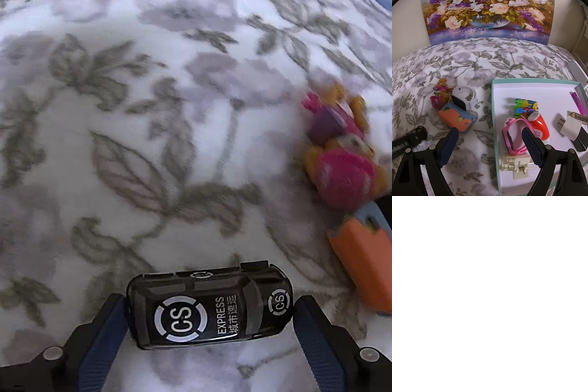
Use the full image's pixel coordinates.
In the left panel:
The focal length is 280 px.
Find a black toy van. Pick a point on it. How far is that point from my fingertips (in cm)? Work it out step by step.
Where the fingertips would meet: pixel (207, 294), depth ≈ 13.1 cm
Black toy van: pixel (210, 307), depth ≈ 9.9 cm
Ahead = object depth - fingertip depth = 9.9 - 13.1 = -3.2 cm
Right of the fingertips ≈ 0.1 cm
Down from the fingertips ≈ -0.4 cm
Distance = sqrt(ahead^2 + right^2 + down^2) = sqrt((-3.2)^2 + 0.1^2 + (-0.4)^2) = 3.2 cm
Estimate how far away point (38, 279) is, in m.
0.118
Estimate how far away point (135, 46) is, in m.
0.152
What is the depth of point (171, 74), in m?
0.152
